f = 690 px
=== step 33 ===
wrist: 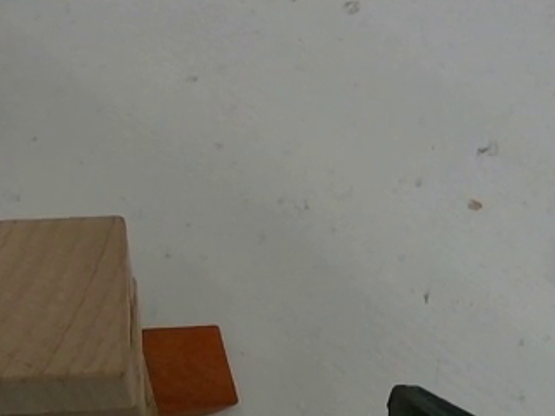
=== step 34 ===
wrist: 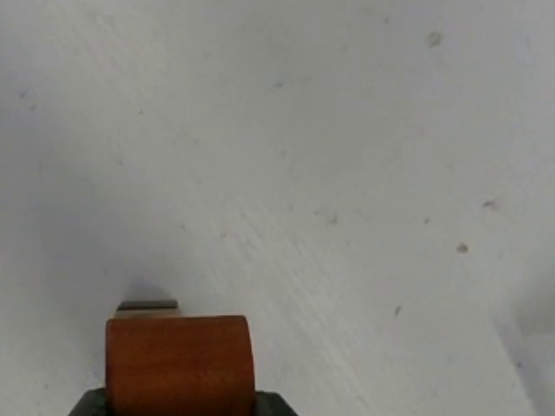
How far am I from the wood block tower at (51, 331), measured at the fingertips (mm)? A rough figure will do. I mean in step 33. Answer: about 43 mm
